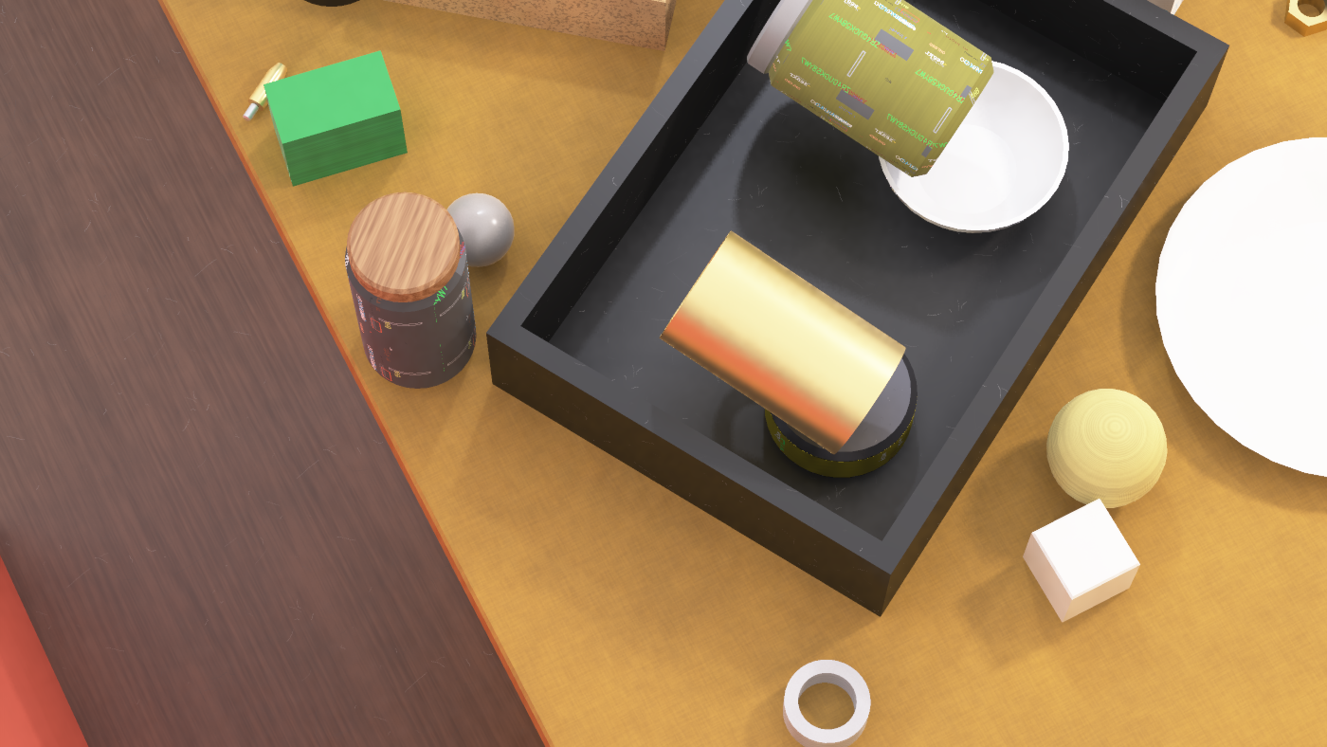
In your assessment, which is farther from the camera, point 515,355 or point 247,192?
point 247,192

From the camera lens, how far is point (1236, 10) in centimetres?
182.6

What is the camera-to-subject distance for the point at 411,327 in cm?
164.0

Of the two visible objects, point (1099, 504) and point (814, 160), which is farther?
point (814, 160)

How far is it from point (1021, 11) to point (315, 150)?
430 millimetres

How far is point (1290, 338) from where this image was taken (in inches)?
68.49

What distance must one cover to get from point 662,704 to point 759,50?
37.0 cm

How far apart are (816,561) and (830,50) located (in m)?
0.284

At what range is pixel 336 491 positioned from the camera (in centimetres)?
246.8

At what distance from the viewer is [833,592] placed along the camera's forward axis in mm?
1684

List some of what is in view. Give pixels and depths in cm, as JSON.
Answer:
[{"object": "mug", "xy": [783, 343], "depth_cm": 160.0}, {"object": "nut", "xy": [1303, 21], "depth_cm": 180.8}]

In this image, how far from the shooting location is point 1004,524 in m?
1.700

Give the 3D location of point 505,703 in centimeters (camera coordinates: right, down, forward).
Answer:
(-12.6, 26.3, 240.1)

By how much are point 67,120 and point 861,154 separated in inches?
40.57

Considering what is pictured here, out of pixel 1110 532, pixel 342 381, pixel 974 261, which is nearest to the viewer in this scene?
pixel 1110 532

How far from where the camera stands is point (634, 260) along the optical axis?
175.7cm

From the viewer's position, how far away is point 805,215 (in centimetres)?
176.9

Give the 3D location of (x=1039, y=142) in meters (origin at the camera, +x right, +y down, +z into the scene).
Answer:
(0.221, -0.136, 1.769)
